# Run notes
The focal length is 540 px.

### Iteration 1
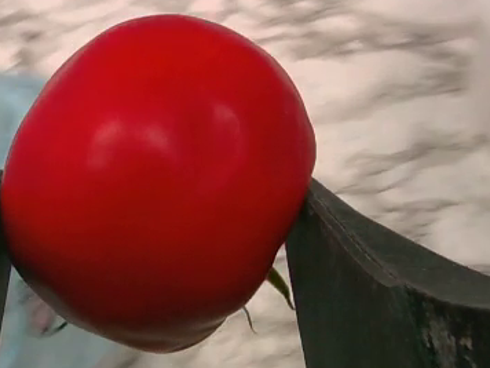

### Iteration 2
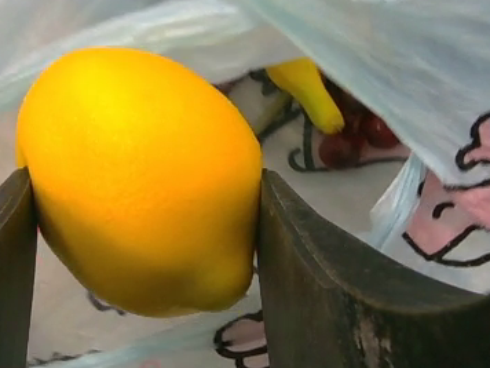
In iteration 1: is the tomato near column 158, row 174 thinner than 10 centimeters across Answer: Yep
